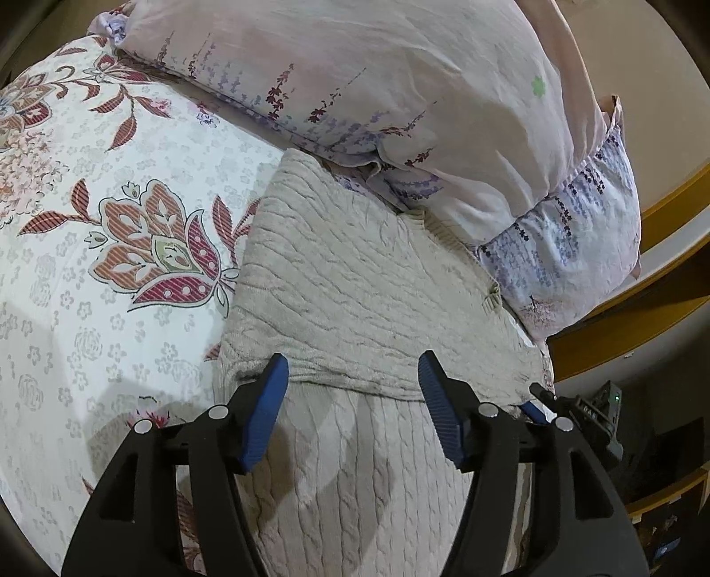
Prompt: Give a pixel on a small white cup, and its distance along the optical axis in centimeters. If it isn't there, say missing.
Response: missing

Prompt: I'd like the distance from the camera to the point at [291, 217]. Give it in centimeters. Answer in a sentence.
Response: From the lens, the point at [291, 217] is about 16.5 cm away.

Prompt: At which pixel can you see a large pale floral pillow, and how far away, in centimeters? If it isn't there, say missing.
Response: [399, 79], 15.4 cm

Prompt: Find the distance between the point at [333, 283] and the camera. Give it in centimeters. Answer in a sentence.
Response: The picture puts the point at [333, 283] at a depth of 17.3 cm.

